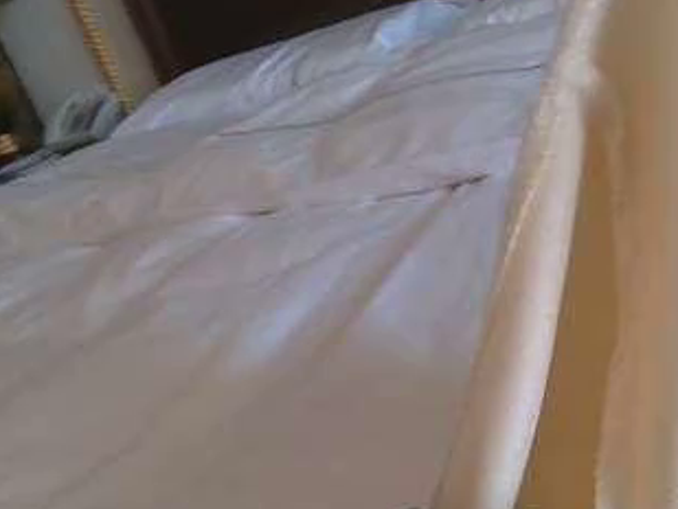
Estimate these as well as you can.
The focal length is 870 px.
How far is the surface at x=334, y=249 from me, looking through this camera? -> 82.9 centimetres or so.
Of the two, the surface at x=27, y=7 and the surface at x=209, y=382, which one is farther back? -> Looks like the surface at x=27, y=7.
How far away from the viewer does the surface at x=211, y=207 sit? -> Somewhere near 111.3 centimetres.
Using depth, how far is the surface at x=205, y=161 from the surface at x=27, y=7? -> About 172.5 centimetres.
